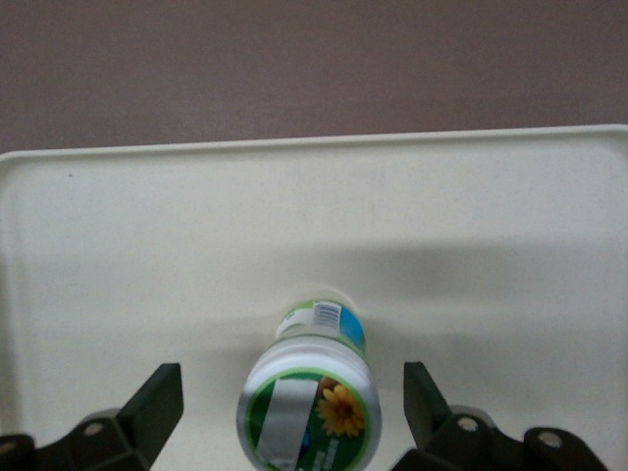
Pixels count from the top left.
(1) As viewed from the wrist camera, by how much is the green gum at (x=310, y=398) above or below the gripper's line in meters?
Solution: 0.003 down
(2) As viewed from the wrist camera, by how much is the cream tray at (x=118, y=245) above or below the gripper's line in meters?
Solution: 0.038 up
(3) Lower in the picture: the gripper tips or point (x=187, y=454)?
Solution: point (x=187, y=454)
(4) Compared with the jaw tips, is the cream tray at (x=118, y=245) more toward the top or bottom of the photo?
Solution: top
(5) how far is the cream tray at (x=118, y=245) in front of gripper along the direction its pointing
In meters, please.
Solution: 0.073
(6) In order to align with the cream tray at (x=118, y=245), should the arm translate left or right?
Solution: left
